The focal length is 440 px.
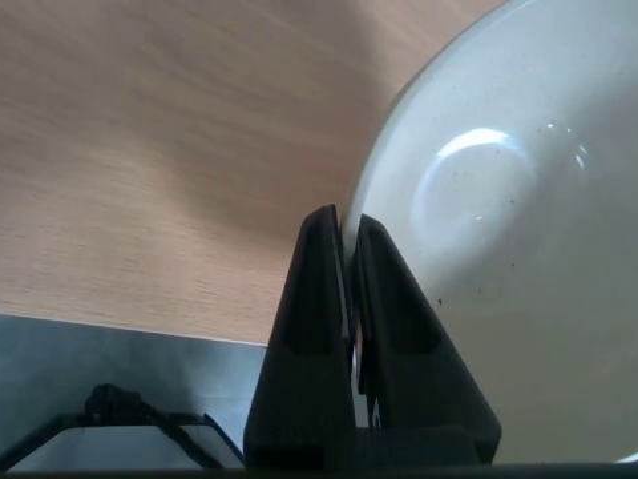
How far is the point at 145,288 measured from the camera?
14.7 cm

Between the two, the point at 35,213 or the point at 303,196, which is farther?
the point at 303,196

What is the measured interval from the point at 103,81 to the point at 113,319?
80mm

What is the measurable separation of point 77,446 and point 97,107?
0.659 meters

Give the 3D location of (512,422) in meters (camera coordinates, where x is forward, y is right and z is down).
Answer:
(0.146, 0.065, 0.062)

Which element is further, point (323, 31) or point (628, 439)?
point (323, 31)

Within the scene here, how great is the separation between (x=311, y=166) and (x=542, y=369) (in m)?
0.120

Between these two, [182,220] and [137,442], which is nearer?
[182,220]

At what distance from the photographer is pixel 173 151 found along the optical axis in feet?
0.512

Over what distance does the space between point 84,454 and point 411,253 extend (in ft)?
2.226

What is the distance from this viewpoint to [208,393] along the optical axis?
0.929 m

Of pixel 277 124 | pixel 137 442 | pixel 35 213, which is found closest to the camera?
pixel 35 213

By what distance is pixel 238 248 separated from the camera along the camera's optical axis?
16.9 cm

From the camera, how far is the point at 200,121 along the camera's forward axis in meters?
0.163

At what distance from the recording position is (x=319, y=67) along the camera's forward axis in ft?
0.641

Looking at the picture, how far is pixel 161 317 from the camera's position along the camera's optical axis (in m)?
0.150

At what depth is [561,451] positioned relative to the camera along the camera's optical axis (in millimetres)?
140

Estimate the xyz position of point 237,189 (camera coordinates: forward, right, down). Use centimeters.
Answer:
(17.0, -3.2, -2.0)

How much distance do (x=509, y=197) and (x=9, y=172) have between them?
16.5 cm

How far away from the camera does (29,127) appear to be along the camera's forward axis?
130mm

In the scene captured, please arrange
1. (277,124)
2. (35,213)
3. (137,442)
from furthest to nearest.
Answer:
(137,442) > (277,124) > (35,213)

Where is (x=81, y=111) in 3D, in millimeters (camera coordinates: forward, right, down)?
(139, -78, -42)

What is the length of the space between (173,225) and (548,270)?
140 millimetres
